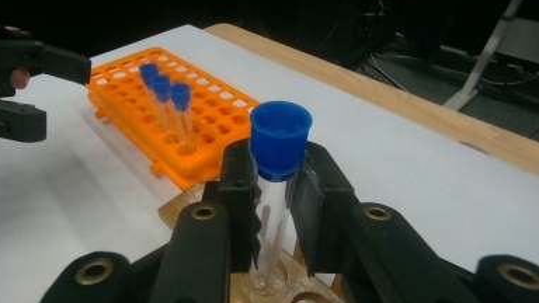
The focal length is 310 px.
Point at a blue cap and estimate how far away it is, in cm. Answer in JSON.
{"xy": [281, 118], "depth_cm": 7.2}
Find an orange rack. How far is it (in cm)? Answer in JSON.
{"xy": [223, 104], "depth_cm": 33.9}
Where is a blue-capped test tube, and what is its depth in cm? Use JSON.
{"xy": [160, 80], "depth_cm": 25.6}
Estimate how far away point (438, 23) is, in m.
1.448
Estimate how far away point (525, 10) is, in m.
1.319
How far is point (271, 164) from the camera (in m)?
0.072
